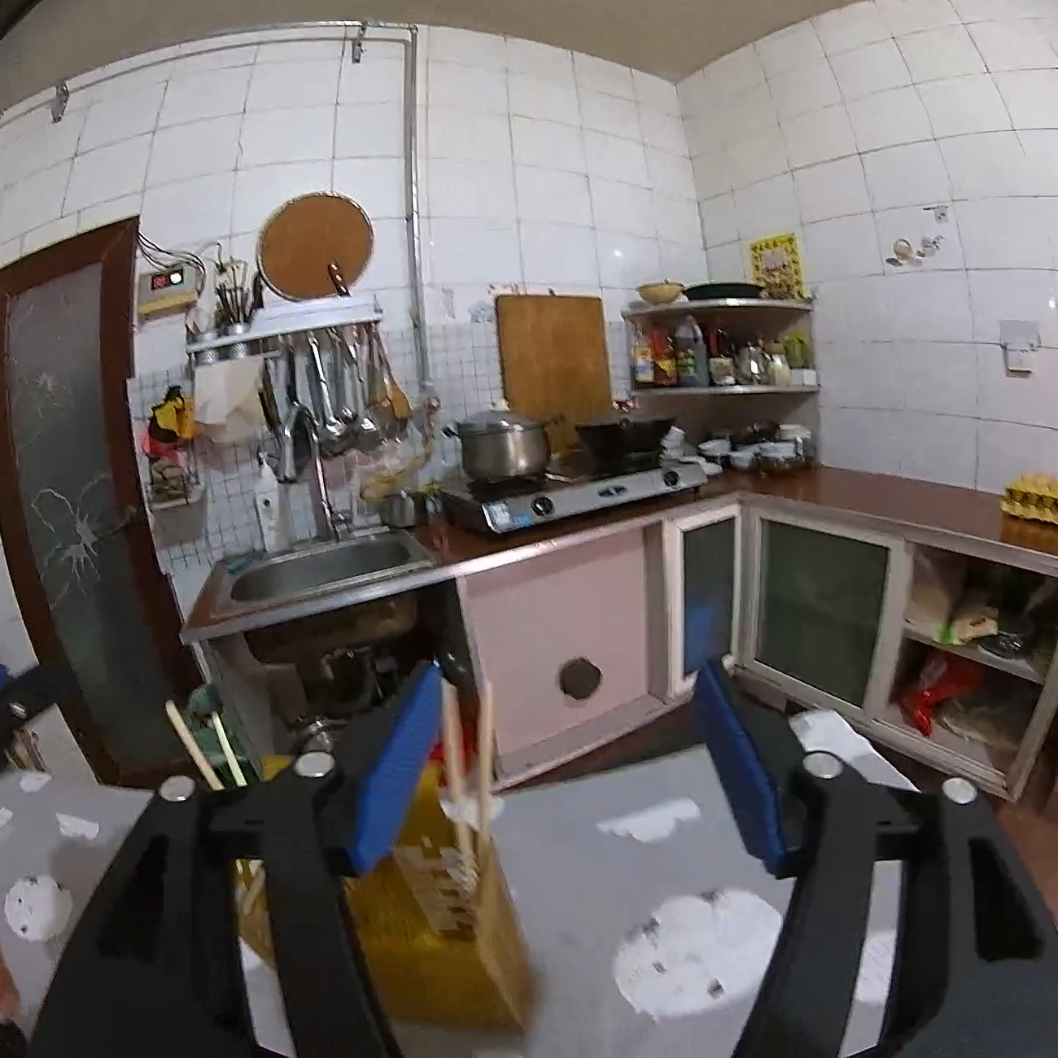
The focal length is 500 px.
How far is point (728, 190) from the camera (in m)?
1.751
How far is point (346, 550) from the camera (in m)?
1.218
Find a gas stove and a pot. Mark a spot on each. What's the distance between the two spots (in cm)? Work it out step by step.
Gas stove: pixel (570, 490), depth ≈ 124.7 cm
Pot: pixel (503, 446), depth ≈ 125.3 cm
Difference in the image plane ≈ 20.5 cm
Depth difference = 125.3 − 124.7 = 0.6 cm
Distance = √(difference in the image plane² + depth difference²) = √(20.5² + 0.6²) = 20.5 cm
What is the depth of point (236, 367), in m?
1.063
